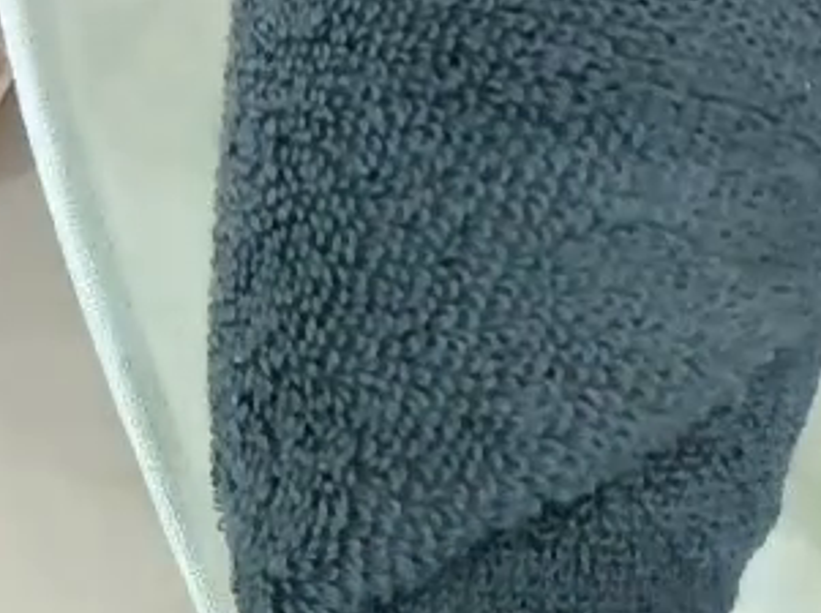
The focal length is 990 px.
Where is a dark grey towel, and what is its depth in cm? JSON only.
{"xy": [585, 28], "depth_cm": 7.5}
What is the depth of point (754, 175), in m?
0.082
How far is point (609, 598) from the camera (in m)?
0.090
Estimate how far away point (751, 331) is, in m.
0.086
